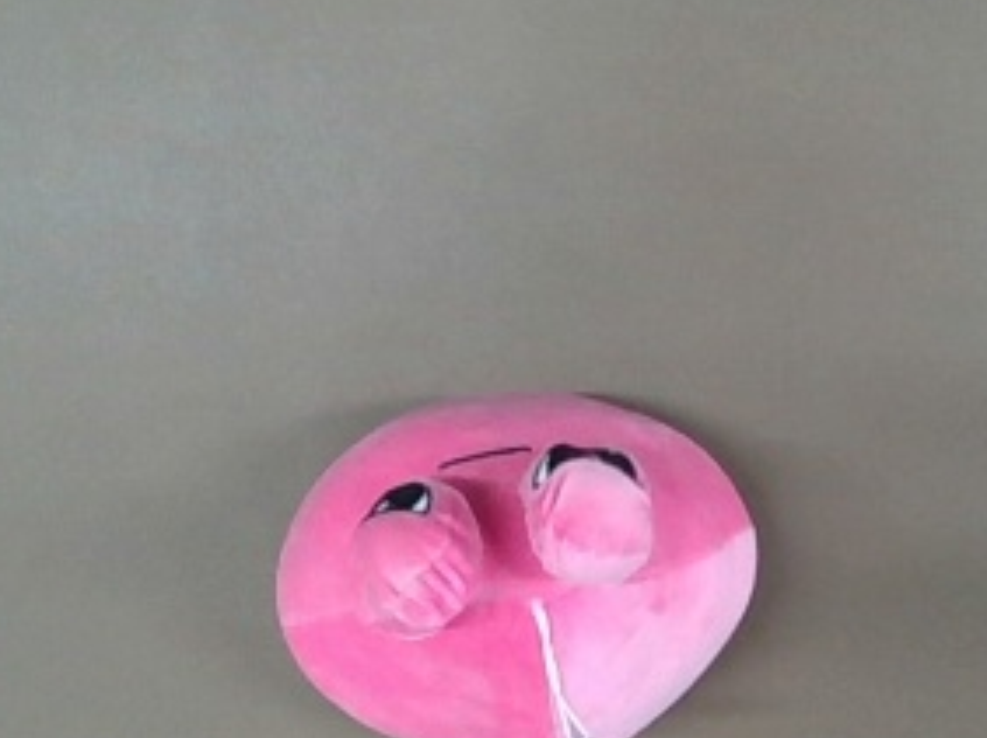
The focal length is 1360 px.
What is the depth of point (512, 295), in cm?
61.6
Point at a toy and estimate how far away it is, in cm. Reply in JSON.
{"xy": [519, 571], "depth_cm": 47.5}
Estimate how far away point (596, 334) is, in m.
0.617
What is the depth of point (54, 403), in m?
0.616
